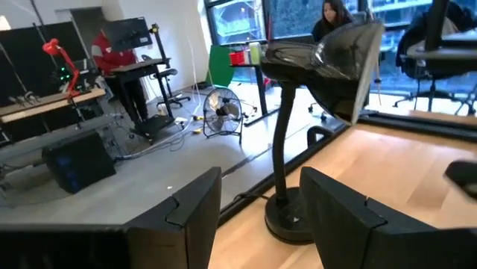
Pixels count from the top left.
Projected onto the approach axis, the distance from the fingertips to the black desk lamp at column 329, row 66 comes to 21.7 centimeters.
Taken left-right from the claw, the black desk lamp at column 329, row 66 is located 10.0 centimeters right.
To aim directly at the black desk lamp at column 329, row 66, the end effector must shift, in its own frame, up.
